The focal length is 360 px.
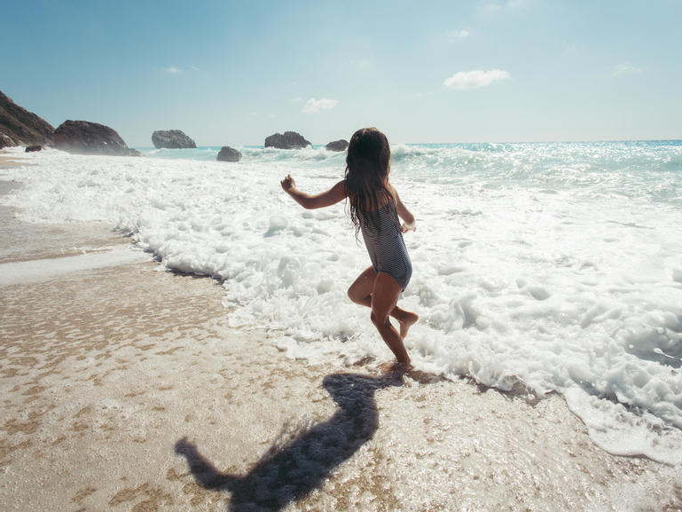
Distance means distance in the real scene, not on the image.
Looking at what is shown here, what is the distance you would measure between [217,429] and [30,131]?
63120 millimetres

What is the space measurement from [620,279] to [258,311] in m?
3.21

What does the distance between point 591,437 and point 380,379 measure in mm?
1111

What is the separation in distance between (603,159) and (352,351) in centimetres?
1885

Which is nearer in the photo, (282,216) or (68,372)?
(68,372)

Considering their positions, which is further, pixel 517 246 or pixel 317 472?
pixel 517 246

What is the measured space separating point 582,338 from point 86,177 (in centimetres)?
1186

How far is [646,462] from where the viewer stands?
1.58 m

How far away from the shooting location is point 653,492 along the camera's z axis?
4.69ft

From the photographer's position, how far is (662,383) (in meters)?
1.98

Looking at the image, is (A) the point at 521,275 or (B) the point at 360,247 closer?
(A) the point at 521,275

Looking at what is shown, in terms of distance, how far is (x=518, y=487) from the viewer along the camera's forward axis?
1.45m

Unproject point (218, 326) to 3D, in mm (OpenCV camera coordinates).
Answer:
(-989, 575, 2937)

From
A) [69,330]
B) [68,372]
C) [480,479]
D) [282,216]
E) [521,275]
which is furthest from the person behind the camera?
[282,216]

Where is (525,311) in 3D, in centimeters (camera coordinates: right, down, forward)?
(142, 42, 273)

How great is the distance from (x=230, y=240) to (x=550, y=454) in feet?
14.0

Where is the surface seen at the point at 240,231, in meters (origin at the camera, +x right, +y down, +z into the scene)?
(-1.45, -0.36, 5.24)

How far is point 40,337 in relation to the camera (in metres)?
2.67

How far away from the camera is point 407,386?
7.08 ft

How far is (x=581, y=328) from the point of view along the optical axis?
8.29 ft

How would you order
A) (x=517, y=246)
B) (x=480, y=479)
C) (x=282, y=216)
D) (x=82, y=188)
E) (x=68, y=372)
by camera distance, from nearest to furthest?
(x=480, y=479) → (x=68, y=372) → (x=517, y=246) → (x=282, y=216) → (x=82, y=188)

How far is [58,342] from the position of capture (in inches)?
103

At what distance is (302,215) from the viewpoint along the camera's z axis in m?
5.78
